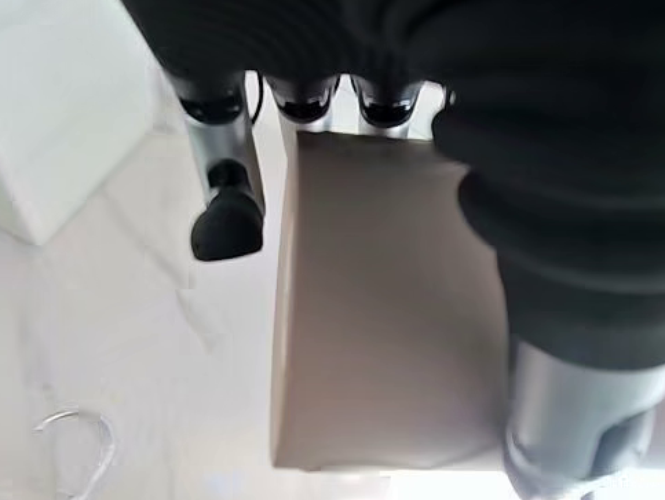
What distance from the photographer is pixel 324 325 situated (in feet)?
0.30

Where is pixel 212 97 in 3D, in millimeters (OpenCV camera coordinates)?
(-29, -36, 112)

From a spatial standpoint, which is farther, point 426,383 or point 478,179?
point 426,383

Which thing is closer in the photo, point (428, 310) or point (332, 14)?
point (332, 14)

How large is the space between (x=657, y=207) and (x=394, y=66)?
4.8cm

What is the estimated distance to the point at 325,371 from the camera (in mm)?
94

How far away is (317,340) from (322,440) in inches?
0.97

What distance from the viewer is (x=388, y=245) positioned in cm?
9.8

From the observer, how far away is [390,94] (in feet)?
0.39

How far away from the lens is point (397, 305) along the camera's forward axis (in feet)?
0.31

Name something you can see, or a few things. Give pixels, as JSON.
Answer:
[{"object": "cup", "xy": [384, 309]}]

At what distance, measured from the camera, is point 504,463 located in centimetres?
9.3

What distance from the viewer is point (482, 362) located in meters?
0.09

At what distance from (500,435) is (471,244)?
0.145ft

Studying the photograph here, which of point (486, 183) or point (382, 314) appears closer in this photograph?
point (486, 183)

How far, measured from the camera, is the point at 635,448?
0.241 ft

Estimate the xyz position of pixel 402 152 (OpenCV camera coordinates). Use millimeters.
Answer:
(17, -24, 108)

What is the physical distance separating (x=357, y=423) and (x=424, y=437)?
0.65 inches
